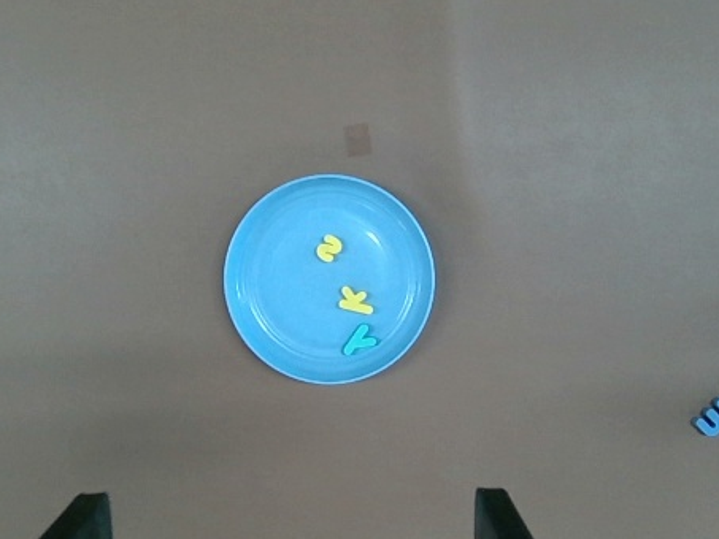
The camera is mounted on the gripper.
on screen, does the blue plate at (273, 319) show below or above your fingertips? Above.
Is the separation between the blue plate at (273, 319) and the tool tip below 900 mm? Yep.
